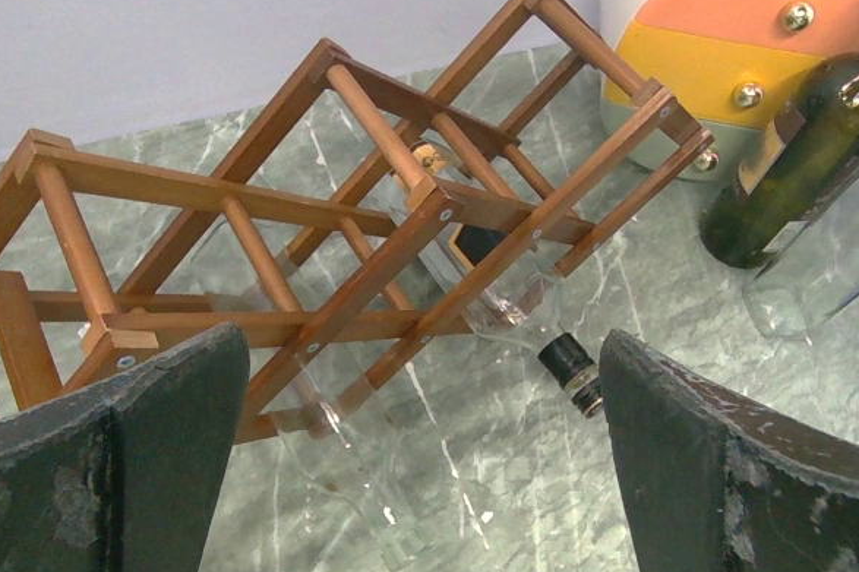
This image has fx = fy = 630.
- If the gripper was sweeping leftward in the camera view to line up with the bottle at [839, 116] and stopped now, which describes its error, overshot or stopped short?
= overshot
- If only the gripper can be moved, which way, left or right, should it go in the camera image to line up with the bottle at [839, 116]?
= right
